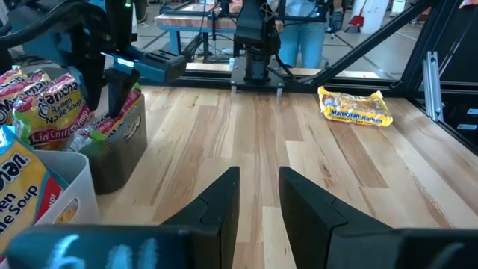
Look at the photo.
Query: What translation, sideways and vertical only, points the jaws at the Lime Chili Shrimp Maruchan packet at column 32, row 189?
A) right: 189 millimeters / up: 57 millimeters B) right: 189 millimeters / down: 57 millimeters C) left: 189 millimeters / up: 57 millimeters D) left: 189 millimeters / down: 57 millimeters
Result: D
Query: fingertips to the Lime Chili Shrimp Maruchan packet at column 32, row 189, forward component along the tool axis only?
A) 172 millimeters B) 37 millimeters C) 17 millimeters D) 80 millimeters
Result: D
